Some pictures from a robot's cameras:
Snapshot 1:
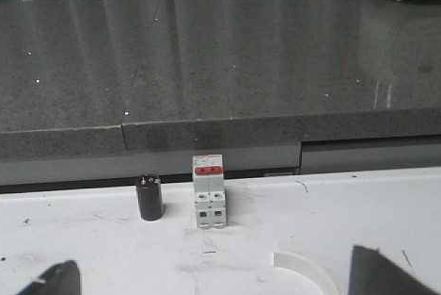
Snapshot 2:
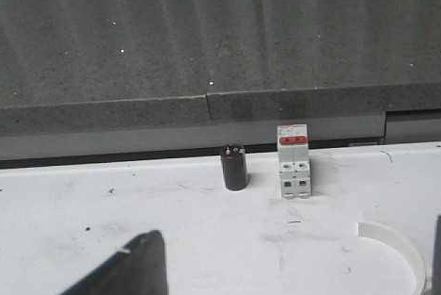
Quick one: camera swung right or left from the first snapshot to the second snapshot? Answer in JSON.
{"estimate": "left"}
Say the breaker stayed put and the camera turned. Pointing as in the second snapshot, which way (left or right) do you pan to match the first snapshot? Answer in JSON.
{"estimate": "right"}
